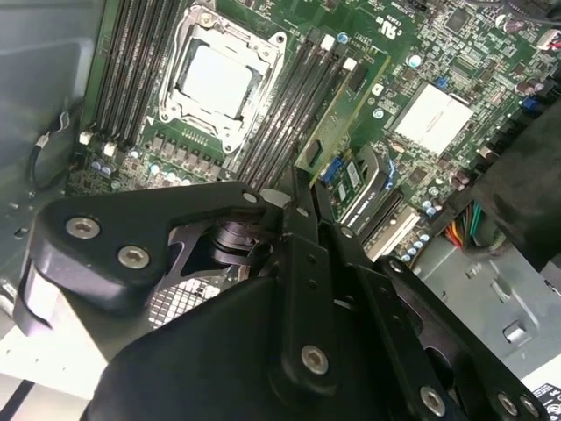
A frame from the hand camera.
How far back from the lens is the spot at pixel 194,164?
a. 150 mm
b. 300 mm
b. 300 mm
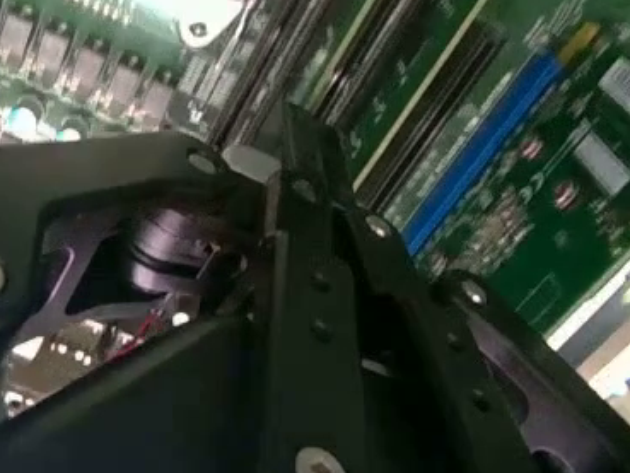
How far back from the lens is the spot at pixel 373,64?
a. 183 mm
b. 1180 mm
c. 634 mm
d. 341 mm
a. 183 mm
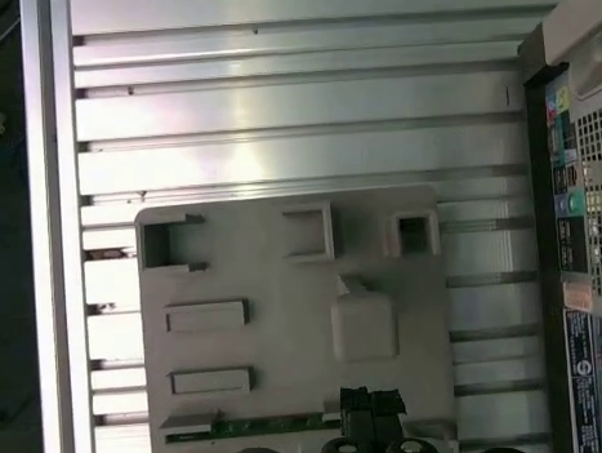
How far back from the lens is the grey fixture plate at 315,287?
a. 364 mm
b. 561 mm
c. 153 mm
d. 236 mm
a. 364 mm
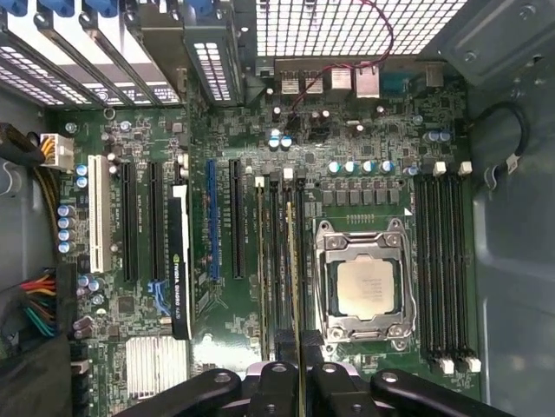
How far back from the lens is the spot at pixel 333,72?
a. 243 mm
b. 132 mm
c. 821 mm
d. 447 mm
a. 243 mm
